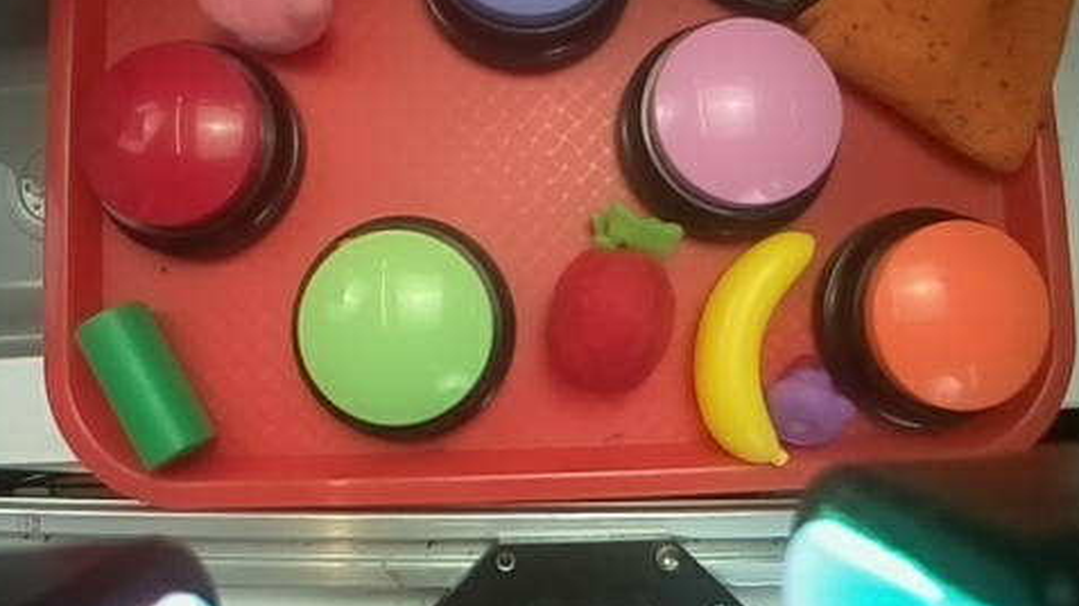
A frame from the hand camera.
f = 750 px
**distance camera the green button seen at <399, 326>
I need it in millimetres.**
about 272 millimetres

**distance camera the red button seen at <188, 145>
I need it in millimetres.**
about 276 millimetres

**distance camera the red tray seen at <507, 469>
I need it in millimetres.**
about 292 millimetres

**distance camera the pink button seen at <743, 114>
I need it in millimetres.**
about 281 millimetres

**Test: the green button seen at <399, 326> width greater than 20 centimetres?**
no

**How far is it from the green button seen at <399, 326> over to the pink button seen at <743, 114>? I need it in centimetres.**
about 15.2 centimetres

